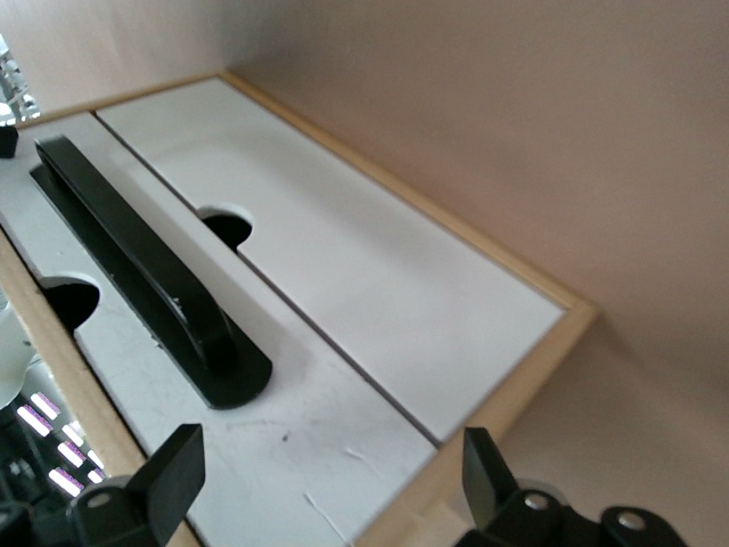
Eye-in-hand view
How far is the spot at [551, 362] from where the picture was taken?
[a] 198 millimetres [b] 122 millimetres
a
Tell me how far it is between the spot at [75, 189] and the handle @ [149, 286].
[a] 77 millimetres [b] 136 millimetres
a
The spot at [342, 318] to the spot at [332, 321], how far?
5 millimetres
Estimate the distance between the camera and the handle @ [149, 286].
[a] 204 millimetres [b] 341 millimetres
a
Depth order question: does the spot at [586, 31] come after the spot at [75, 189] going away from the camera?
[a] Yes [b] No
b
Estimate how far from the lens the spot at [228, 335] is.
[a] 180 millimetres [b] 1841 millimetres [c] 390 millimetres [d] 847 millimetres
a
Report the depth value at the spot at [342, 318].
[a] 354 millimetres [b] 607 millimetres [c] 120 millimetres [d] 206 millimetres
d
